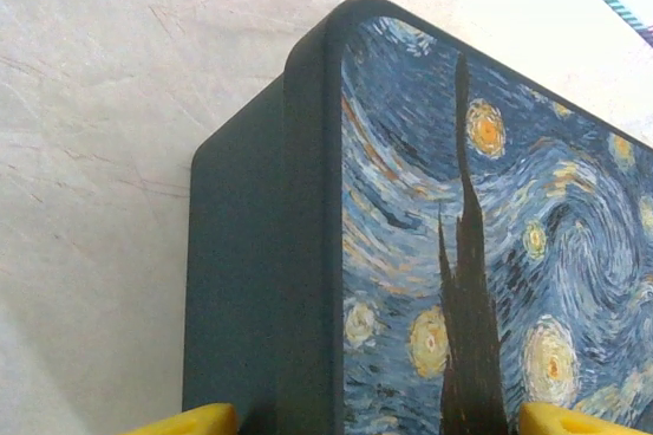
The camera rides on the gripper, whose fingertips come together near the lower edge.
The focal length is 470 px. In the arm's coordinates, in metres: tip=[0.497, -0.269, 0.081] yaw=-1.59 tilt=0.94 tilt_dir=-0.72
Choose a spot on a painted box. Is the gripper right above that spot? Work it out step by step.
Painted box: at (531, 266)
Where the gripper would land: (375, 431)
Error right in the image ≈ 0.025 m
Error up in the image ≈ 0.033 m
Image right, in the arm's axes = (cos(yaw), sin(yaw)) = (cos(-1.59), sin(-1.59)) = (-0.019, -1.000)
Image up, in the arm's axes = (-sin(yaw), cos(yaw)) = (1.000, -0.019)
Move = error right × image right + error up × image up = 0.025 × (-0.019, -1.000) + 0.033 × (1.000, -0.019) = (0.033, -0.026) m
New position = tip + move = (0.497, -0.269) + (0.033, -0.026) = (0.530, -0.295) m
Length of the move = √(0.033² + (-0.026)²) = 0.042 m
Lined up (within 0.02 m)? 0.042 ≥ 0.02, so no
